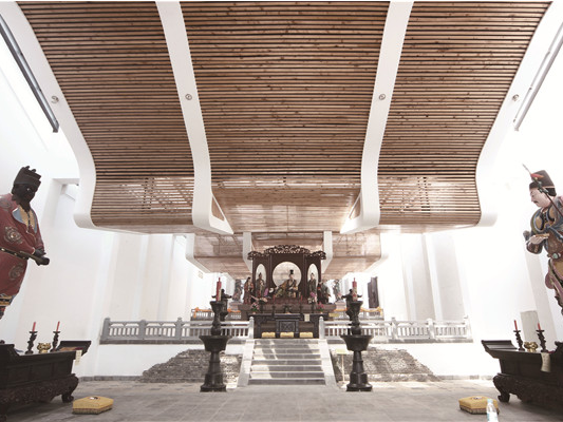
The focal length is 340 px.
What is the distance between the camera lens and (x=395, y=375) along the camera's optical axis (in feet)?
27.3

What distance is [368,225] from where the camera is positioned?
6.55 meters

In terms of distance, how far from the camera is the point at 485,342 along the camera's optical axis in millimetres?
4878

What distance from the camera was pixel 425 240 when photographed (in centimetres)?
1323

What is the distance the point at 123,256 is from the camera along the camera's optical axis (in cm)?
1074

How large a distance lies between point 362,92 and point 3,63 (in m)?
6.41

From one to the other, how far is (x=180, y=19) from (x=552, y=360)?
604 centimetres

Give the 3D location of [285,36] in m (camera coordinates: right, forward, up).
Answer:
(0.06, 4.93, 2.53)

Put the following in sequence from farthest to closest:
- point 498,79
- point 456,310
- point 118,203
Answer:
1. point 456,310
2. point 118,203
3. point 498,79

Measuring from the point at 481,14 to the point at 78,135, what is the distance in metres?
6.62

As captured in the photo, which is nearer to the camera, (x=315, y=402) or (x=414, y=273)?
(x=315, y=402)

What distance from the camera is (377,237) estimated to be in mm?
15344

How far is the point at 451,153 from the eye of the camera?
6210 millimetres

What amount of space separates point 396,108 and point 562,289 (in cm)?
344

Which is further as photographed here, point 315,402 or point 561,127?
point 561,127

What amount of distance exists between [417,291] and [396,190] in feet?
30.8

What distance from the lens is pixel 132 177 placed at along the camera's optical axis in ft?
21.4

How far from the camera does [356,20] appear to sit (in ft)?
15.7

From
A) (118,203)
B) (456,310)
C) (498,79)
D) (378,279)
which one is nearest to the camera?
(498,79)

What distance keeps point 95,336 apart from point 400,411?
8.38m

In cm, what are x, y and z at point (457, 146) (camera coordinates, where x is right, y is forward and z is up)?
(317, 613, 117)

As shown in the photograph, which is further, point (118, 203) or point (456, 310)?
point (456, 310)

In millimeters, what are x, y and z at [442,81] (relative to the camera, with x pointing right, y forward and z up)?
(2540, 5390, 2047)
